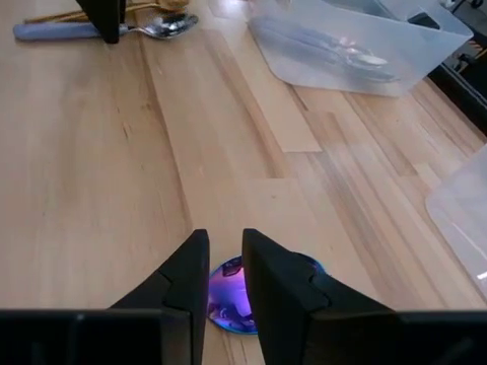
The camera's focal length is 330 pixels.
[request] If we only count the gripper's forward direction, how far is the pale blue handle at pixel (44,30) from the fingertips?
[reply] 20cm
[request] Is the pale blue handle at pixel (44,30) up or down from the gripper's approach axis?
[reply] Up
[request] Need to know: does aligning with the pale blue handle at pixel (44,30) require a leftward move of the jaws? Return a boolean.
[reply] True
